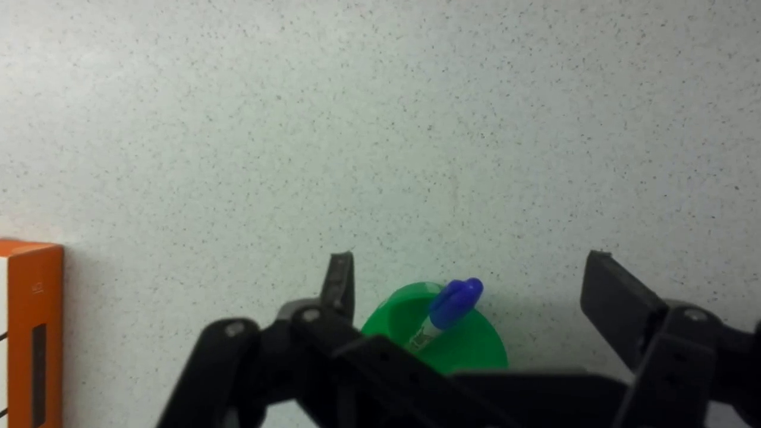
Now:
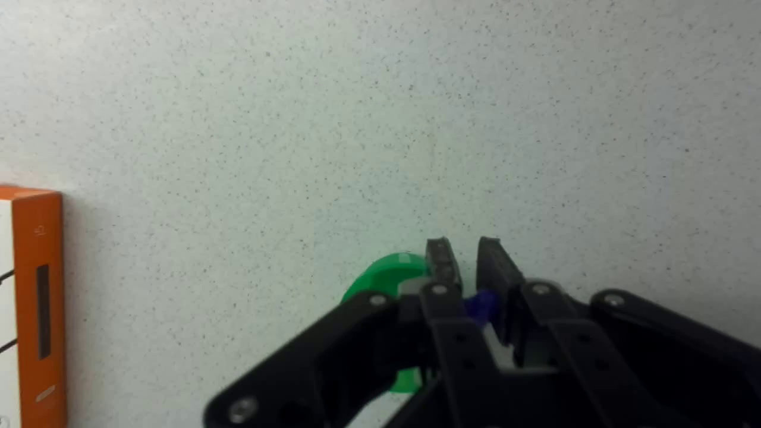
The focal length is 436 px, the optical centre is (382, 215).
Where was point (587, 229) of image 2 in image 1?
hidden
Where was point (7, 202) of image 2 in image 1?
[4, 259]
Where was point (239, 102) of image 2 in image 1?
[249, 148]
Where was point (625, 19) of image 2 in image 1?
[659, 51]
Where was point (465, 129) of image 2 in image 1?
[490, 170]
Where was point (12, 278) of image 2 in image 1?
[5, 341]
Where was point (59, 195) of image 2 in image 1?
[61, 248]
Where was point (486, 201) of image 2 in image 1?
[515, 247]
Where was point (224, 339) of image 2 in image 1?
hidden
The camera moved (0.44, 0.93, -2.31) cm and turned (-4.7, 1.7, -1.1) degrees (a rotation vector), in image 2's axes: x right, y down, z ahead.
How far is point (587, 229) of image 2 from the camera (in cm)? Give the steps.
Same point in image 1: hidden, so can't triangulate
Estimated depth ≈ 31.6 cm
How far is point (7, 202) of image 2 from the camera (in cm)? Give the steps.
Same point in image 1: (4, 259)
Lens distortion: small
Without the rotation = (4, 259) rotated by (4.7, -1.7, 1.1) degrees = (-18, 216)
Disparity in x = -18 − 7 = -25 px
Pixels from centre = -18 − 382 = -400 px
Depth = (focal length × move right − pixels from centre × move ahead) ÷ disparity = (436 × 0.44 − (-400) × (-2.31)) ÷ (-25) = (191.84 − 924) ÷ (-25) = -732.16 ÷ (-25) = 29.3 cm
